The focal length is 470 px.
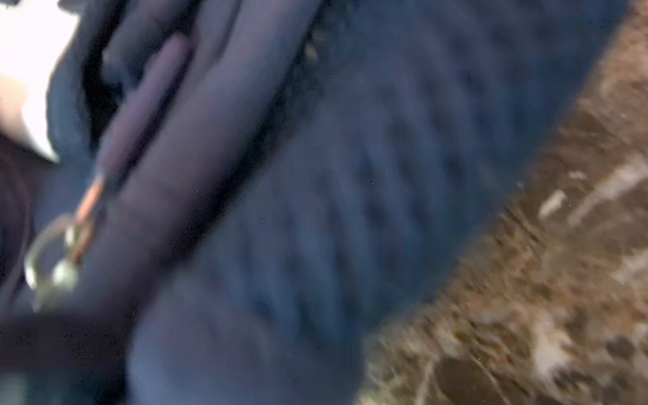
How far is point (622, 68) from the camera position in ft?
0.422

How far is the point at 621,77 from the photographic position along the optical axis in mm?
128

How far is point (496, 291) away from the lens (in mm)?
134

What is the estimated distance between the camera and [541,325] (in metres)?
0.129

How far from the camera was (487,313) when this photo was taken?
5.27 inches

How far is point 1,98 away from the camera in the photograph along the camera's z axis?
0.102 meters

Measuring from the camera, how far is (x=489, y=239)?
136 mm

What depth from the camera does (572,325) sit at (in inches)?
5.00

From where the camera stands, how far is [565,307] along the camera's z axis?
0.419 ft

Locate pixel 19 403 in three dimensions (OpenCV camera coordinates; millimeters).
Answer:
(-35, 21, 53)
